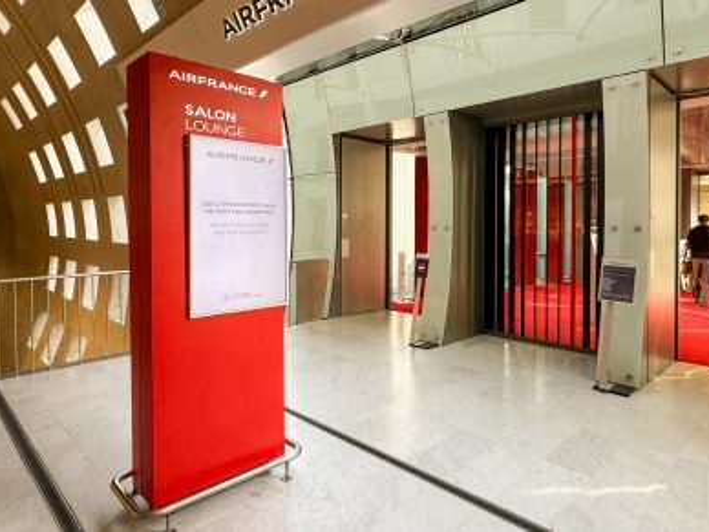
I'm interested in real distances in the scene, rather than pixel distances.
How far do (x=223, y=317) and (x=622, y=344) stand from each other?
3.57 metres

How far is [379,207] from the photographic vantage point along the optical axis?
8218 mm

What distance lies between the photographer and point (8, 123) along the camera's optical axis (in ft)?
60.3

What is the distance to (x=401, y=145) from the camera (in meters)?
8.16

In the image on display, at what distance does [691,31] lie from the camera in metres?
3.80

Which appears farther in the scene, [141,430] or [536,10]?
[536,10]

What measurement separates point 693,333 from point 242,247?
6.54 m

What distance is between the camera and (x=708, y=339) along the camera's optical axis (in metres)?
6.14

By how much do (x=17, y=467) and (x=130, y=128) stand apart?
6.97 ft

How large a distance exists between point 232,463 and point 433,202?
13.5ft

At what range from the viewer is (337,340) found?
6.35 meters

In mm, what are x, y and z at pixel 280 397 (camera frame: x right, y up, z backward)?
(-422, -766, -2961)

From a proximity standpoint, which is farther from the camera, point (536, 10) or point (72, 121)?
point (72, 121)

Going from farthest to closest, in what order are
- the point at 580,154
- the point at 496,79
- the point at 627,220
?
the point at 580,154
the point at 496,79
the point at 627,220

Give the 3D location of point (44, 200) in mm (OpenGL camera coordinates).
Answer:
(-11513, 2466, -19738)

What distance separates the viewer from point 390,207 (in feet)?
27.5

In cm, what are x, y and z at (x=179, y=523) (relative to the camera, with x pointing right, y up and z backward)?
(-84, -125, -250)

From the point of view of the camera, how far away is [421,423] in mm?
3660

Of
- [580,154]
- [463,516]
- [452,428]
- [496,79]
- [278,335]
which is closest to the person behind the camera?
[463,516]

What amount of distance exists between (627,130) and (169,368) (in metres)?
4.10

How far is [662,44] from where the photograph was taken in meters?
3.96

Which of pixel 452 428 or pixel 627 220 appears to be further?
pixel 627 220

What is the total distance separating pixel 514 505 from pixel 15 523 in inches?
95.8
